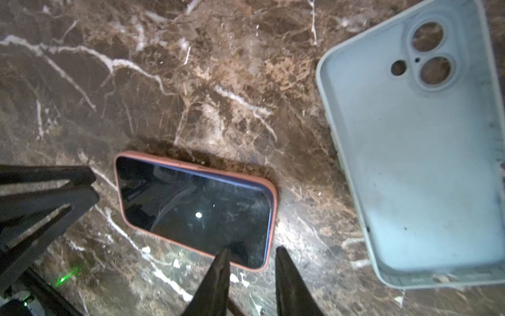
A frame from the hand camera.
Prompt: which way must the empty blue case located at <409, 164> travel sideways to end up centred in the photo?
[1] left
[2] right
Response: 1

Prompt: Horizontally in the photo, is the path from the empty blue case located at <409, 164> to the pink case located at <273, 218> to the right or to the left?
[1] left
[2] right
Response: 1

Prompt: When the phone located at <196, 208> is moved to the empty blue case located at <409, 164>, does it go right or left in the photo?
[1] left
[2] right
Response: 2

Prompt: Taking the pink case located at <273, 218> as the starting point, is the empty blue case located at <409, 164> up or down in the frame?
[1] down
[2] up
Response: 2

